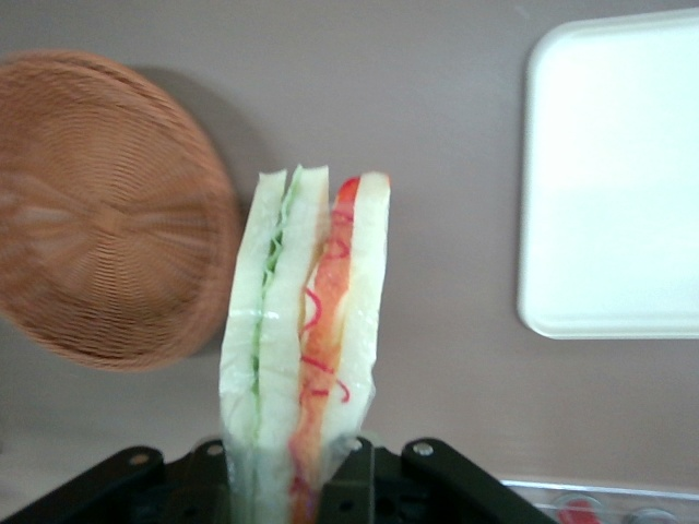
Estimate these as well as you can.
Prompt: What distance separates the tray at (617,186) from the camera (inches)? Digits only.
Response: 14.3

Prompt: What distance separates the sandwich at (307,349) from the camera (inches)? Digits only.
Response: 4.9

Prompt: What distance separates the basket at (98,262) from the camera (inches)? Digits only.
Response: 17.3

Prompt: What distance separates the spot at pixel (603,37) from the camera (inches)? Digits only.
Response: 13.2

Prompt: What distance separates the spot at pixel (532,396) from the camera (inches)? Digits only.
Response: 17.0

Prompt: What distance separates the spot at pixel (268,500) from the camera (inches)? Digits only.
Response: 4.2

